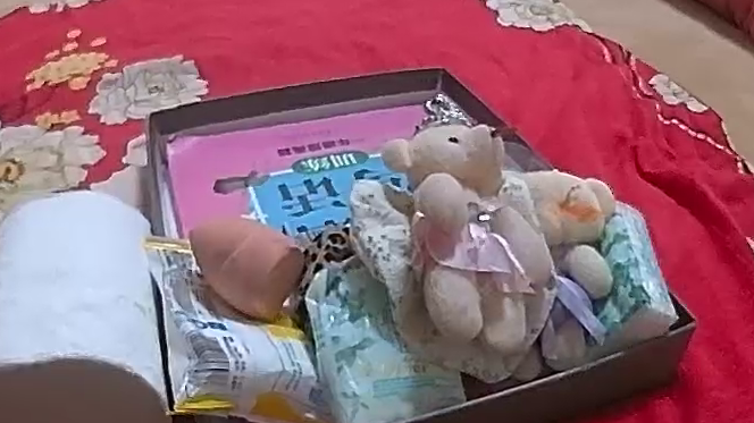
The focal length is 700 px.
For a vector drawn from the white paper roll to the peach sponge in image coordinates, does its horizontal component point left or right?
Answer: right
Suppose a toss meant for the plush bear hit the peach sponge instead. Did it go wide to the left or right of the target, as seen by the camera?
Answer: left
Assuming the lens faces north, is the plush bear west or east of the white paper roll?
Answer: east
